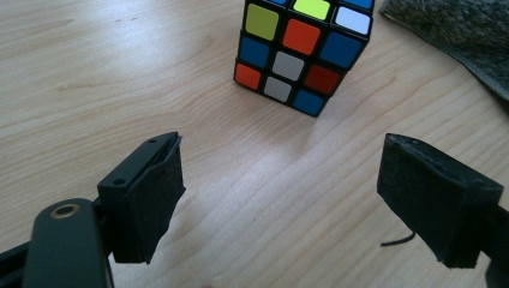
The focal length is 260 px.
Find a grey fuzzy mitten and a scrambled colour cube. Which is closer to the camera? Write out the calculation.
Grey fuzzy mitten: at (456, 36), depth: about 18.7 cm
Scrambled colour cube: at (304, 51), depth: about 12.1 cm
Comparison: 12.1 < 18.7
Closer: scrambled colour cube
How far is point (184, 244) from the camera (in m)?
0.11
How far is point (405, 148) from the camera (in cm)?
7.5
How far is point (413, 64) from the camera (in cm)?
19.2
